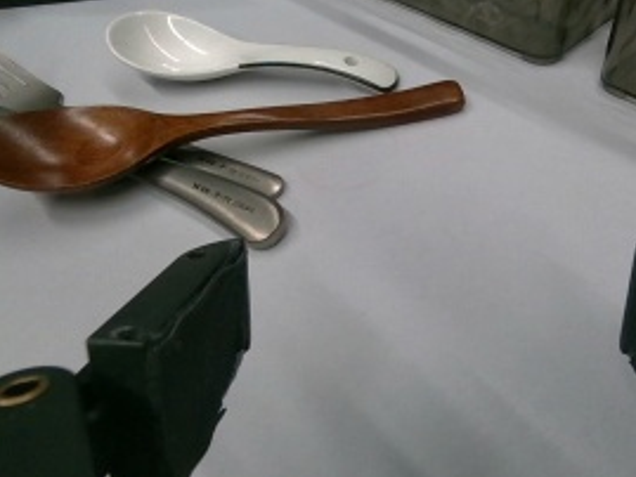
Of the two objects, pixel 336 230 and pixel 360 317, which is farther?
pixel 336 230

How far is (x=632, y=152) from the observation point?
0.555 feet

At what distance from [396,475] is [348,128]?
0.432 feet

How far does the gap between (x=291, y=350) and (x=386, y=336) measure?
0.027 m

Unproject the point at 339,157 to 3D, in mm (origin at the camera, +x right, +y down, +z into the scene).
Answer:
(9, -31, 197)

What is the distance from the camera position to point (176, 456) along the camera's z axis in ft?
0.227

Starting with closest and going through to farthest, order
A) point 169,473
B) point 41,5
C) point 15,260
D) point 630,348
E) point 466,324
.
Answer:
1. point 169,473
2. point 630,348
3. point 466,324
4. point 15,260
5. point 41,5

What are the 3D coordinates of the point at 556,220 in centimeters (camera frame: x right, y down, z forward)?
(7.8, -0.6, 15.8)

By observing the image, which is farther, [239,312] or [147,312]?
[239,312]

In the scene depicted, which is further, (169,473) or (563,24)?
(563,24)

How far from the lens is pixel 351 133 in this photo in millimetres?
204

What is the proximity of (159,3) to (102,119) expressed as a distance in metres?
0.141

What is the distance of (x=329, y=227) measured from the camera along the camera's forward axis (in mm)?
176

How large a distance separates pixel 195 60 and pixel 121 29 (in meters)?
0.037

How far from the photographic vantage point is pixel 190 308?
0.237ft

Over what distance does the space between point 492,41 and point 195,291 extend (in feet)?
0.659

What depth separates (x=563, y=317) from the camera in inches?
5.41

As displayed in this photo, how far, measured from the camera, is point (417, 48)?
234mm

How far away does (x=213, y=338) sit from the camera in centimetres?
8.0

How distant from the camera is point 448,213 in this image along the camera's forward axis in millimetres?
169

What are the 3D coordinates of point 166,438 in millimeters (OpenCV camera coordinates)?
(-18, 25, 66)

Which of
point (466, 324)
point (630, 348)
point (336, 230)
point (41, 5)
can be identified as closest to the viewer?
point (630, 348)
